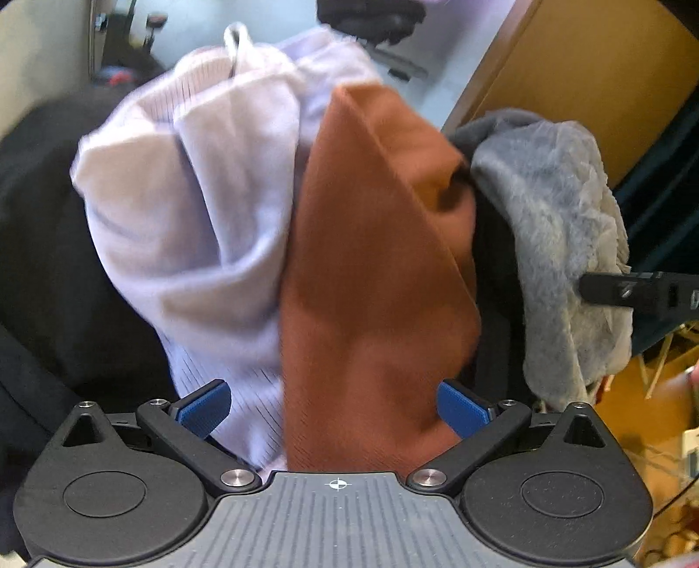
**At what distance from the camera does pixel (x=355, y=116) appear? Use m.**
0.171 meters.

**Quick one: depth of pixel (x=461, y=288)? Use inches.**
7.4 inches.

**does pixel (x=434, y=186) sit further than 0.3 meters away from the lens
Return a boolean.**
False

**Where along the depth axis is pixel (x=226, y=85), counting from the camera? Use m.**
0.160 meters.

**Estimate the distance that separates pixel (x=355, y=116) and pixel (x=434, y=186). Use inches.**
2.6 inches.

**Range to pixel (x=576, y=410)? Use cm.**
7.8 centimeters.

